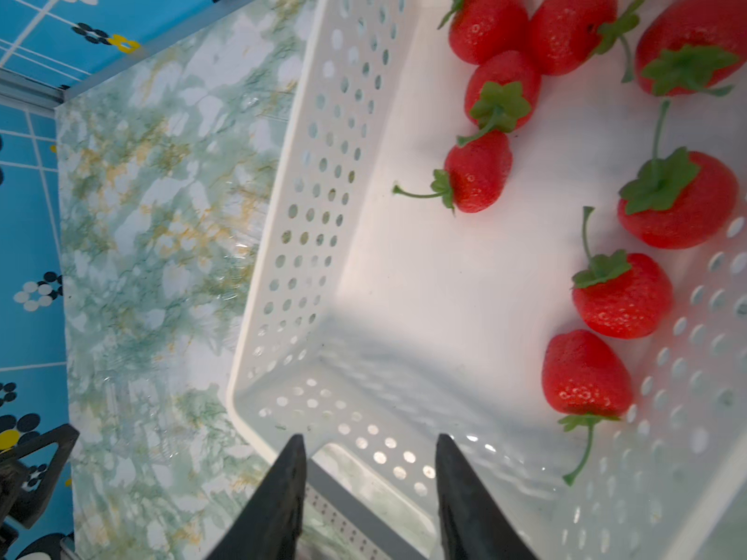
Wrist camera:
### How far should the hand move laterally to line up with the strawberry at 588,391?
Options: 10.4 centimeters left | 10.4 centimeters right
10.4 centimeters right

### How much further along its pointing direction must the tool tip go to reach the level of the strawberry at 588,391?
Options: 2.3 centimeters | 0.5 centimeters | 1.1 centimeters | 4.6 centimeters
4.6 centimeters

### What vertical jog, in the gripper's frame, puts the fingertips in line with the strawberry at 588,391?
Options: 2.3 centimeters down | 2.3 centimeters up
2.3 centimeters down

